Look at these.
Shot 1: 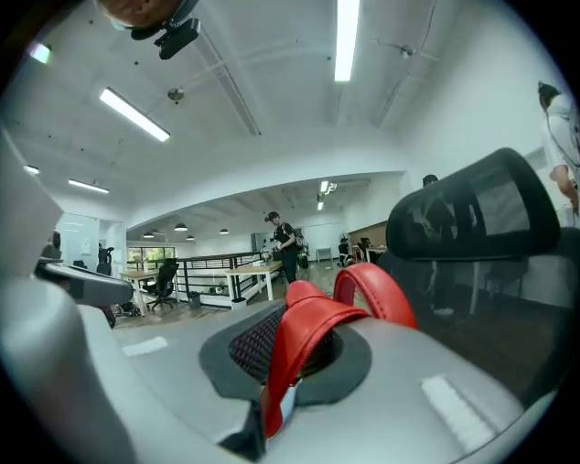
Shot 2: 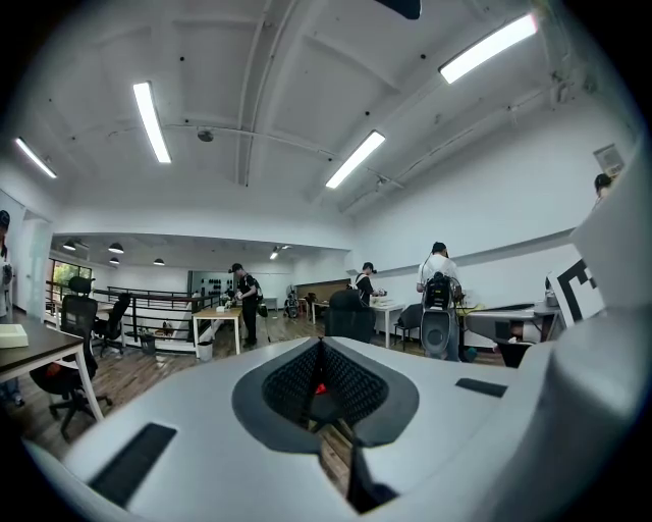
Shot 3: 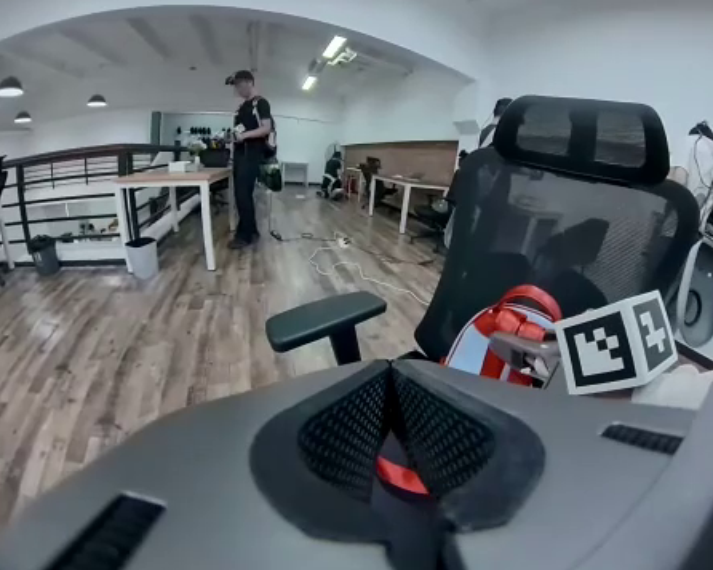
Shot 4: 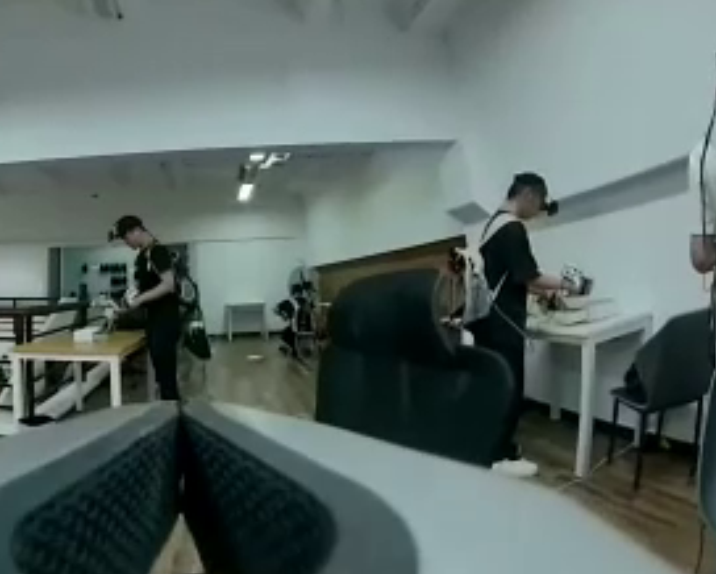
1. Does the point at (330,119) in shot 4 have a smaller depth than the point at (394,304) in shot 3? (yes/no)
No.
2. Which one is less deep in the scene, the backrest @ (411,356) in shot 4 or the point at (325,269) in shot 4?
The backrest @ (411,356) in shot 4.
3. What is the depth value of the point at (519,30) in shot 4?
259 cm.
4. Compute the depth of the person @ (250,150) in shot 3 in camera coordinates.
206 cm.
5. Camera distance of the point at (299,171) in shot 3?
542 cm.
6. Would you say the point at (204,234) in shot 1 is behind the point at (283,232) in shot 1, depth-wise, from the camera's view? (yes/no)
Yes.
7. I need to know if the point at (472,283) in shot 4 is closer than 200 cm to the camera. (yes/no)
No.
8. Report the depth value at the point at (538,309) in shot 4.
274 cm.
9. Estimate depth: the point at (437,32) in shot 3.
158 cm.
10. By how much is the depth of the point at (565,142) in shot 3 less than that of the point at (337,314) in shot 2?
100 cm.
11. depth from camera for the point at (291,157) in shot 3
527 cm.
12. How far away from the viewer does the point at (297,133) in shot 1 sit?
240 cm.
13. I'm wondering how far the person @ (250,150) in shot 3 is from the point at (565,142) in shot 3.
248 cm.
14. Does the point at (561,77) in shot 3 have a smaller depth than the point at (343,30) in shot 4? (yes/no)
Yes.
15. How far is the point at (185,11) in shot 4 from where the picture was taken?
253 cm.
